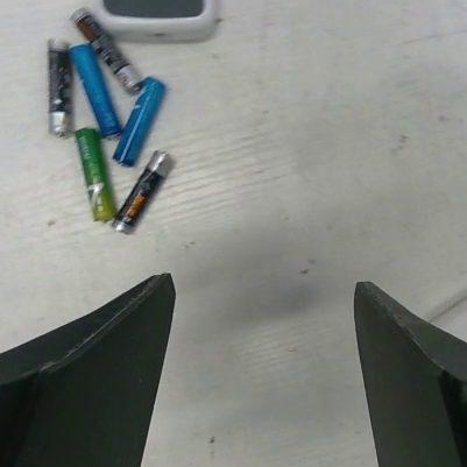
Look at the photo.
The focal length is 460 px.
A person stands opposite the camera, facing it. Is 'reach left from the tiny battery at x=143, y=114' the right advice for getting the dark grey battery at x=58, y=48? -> No.
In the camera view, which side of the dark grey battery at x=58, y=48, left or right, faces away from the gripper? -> Left.
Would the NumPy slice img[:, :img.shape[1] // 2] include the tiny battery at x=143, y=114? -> Yes.
